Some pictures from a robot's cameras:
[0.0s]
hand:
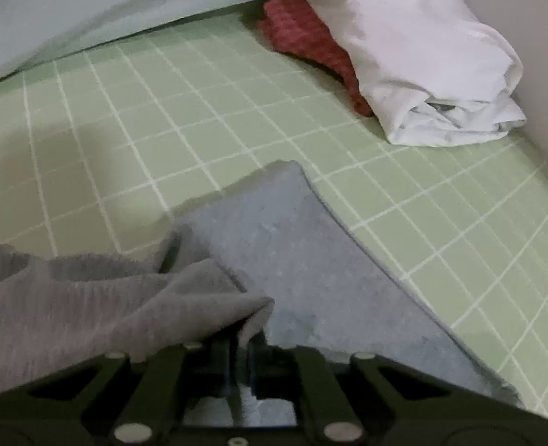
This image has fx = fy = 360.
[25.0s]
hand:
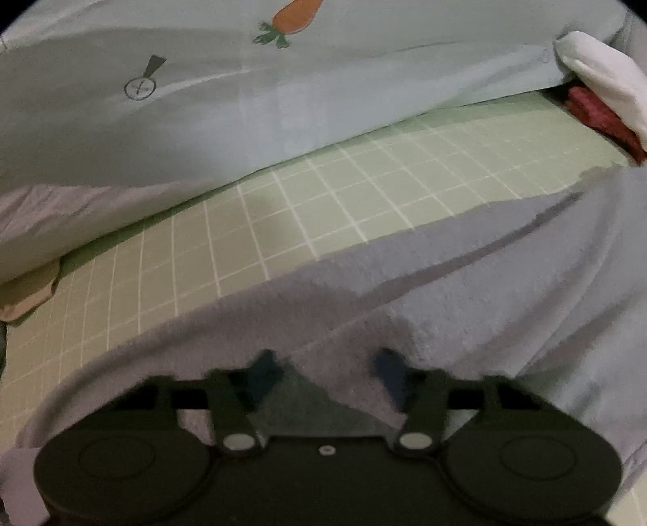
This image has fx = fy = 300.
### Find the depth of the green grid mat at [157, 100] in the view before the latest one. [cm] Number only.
29.4

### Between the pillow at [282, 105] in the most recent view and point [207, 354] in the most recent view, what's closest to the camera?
point [207, 354] in the most recent view

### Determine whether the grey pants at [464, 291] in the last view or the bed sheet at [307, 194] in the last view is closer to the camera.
grey pants

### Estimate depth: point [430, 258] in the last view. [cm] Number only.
19.4

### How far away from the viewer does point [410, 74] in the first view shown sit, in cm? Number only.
28.4

